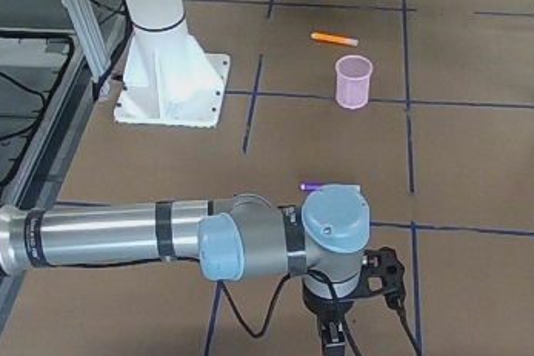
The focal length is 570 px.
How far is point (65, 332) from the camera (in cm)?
109.6
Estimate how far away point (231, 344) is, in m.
1.08
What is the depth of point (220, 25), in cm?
164.9
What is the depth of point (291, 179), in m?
1.32
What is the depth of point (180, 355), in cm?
107.2
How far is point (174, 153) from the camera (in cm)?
136.1
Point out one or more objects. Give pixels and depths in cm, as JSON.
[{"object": "orange highlighter pen", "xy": [317, 36], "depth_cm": 161.4}, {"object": "pink mesh pen holder", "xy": [353, 82], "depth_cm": 138.3}]
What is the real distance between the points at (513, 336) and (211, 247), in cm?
71.0
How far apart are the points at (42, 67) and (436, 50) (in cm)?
195.2
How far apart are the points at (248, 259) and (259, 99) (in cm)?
93.0
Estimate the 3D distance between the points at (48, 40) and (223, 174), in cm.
200.5
